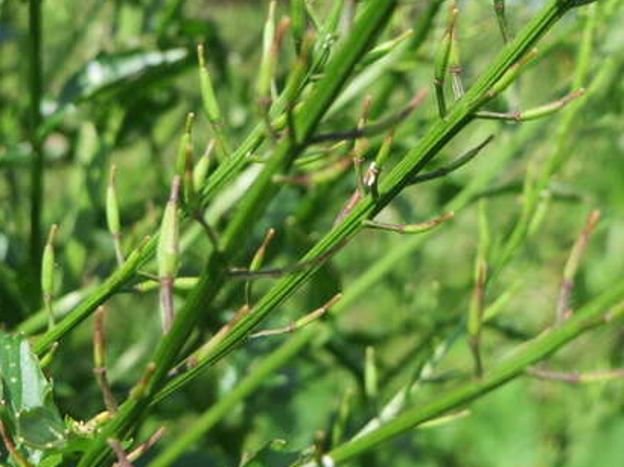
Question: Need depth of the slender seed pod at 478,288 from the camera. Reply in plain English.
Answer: Roughly 0.186 metres from the viewpoint.

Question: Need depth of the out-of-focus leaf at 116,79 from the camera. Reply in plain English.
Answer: Roughly 0.307 metres from the viewpoint.

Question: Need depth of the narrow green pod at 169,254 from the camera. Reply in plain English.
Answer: Roughly 0.175 metres from the viewpoint.

